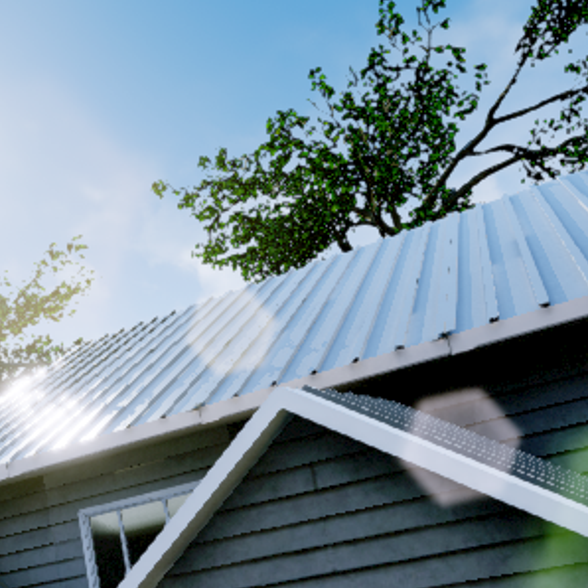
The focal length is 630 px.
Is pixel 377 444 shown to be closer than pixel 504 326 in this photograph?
Yes

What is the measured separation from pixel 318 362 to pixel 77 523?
426cm

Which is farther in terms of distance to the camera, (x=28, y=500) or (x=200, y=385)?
(x=28, y=500)

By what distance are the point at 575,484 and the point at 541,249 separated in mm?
4120

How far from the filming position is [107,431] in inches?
312

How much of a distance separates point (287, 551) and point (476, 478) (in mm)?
1467

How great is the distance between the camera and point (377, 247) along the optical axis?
12125 millimetres

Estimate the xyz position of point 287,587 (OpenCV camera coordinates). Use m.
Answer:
(-0.04, 2.03, 4.11)

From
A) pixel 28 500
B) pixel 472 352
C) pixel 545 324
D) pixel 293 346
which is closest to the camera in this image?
pixel 545 324

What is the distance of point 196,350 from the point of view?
10.2 m

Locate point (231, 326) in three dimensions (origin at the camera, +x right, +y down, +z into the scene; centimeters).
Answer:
(-103, 63, 1082)

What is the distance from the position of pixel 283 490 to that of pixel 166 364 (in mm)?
5905

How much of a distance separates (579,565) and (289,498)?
1.90 metres

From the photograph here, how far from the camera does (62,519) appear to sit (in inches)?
337

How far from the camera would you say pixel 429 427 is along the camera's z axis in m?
5.00

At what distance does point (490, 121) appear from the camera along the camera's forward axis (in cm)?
2656

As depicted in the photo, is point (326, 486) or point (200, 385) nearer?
point (326, 486)

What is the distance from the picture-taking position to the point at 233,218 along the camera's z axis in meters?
27.5

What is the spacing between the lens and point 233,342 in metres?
9.71

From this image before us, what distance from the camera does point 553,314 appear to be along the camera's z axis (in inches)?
237

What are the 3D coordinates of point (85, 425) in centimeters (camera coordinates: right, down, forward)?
(-276, 181, 844)

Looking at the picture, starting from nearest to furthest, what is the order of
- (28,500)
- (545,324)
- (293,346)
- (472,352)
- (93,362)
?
(545,324) → (472,352) → (293,346) → (28,500) → (93,362)

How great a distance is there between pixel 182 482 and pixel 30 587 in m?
2.88
